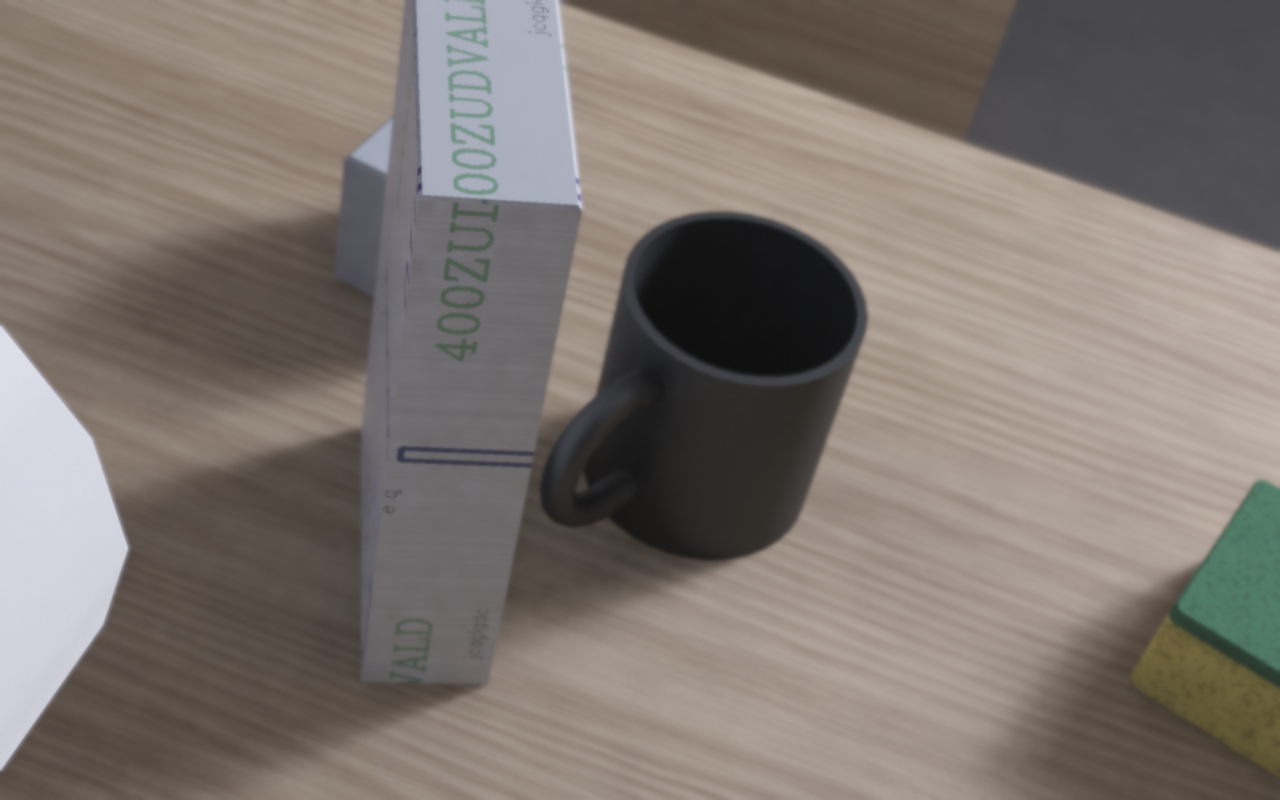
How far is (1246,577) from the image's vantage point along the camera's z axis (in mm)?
555

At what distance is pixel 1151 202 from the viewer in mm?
1820

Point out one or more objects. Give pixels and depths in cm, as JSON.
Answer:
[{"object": "box", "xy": [462, 327], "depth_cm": 42.9}]

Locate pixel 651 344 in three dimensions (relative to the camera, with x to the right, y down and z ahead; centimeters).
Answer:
(0.3, -1.5, 52.6)

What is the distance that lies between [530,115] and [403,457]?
8.9cm

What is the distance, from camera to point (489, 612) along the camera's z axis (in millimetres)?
506

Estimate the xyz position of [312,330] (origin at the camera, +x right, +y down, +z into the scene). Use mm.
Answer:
(-103, -22, 611)

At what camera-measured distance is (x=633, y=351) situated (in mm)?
535

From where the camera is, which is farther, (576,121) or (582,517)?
(576,121)

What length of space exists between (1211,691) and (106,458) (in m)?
0.32

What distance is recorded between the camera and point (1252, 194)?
185.6 cm

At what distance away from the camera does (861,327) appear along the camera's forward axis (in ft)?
1.78

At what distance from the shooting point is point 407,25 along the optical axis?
461 millimetres

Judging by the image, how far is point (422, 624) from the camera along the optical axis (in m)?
0.51

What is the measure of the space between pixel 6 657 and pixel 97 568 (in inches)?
0.95

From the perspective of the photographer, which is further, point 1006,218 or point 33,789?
point 1006,218

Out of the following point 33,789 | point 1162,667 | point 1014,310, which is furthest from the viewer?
point 1014,310

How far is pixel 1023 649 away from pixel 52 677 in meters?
0.34
